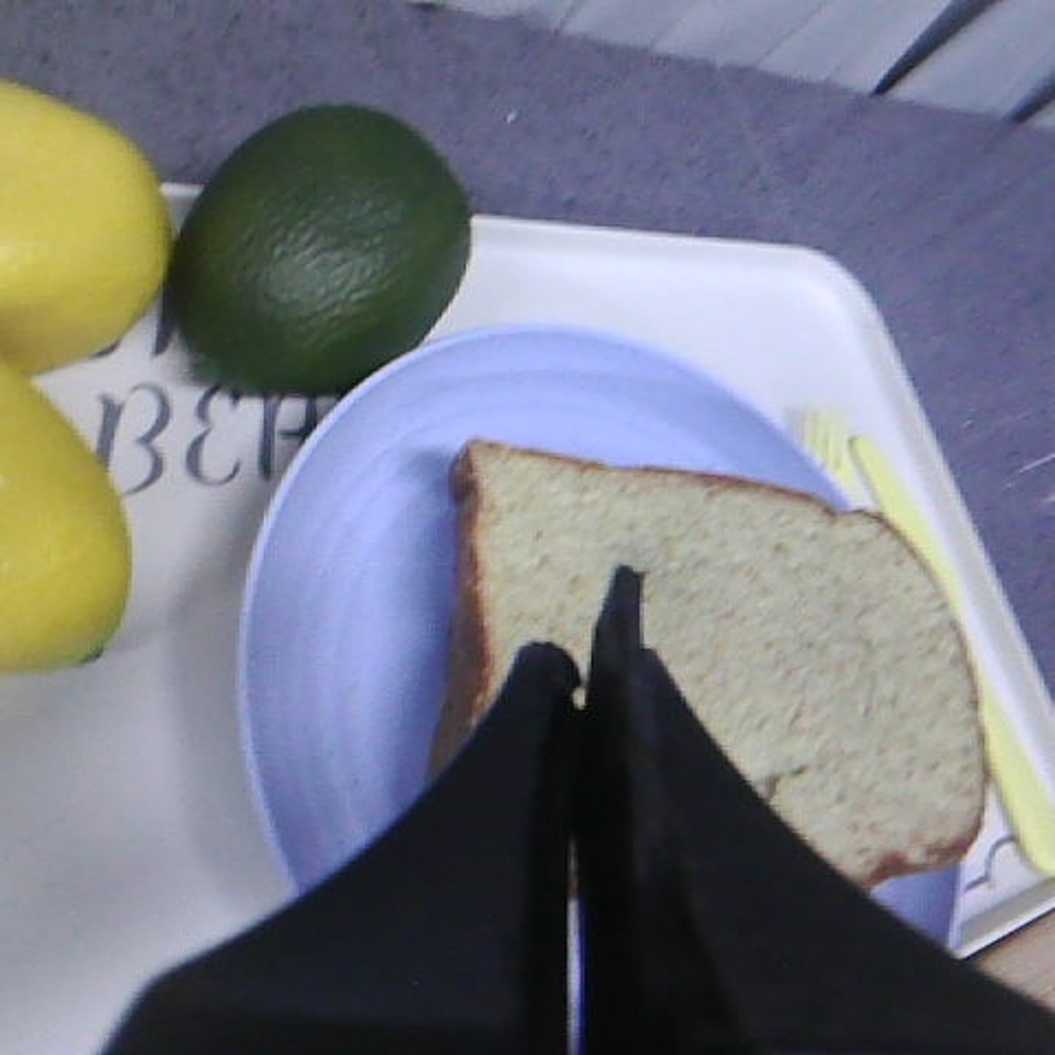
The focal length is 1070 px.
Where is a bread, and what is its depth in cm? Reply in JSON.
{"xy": [805, 631], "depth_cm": 28.1}
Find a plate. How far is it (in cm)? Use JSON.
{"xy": [350, 576], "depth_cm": 28.8}
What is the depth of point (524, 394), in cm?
34.2
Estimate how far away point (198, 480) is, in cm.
27.5
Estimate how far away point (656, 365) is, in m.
0.355
